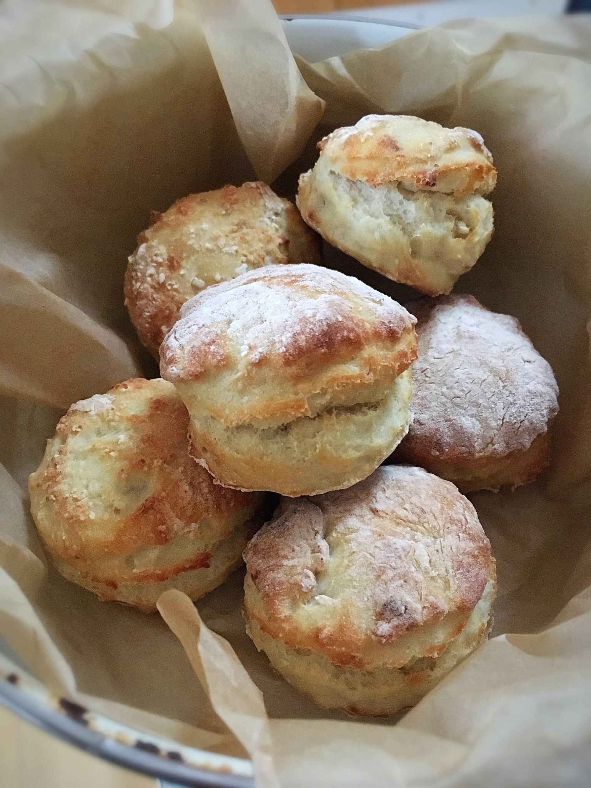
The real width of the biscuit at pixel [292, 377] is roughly 0.066 metres.
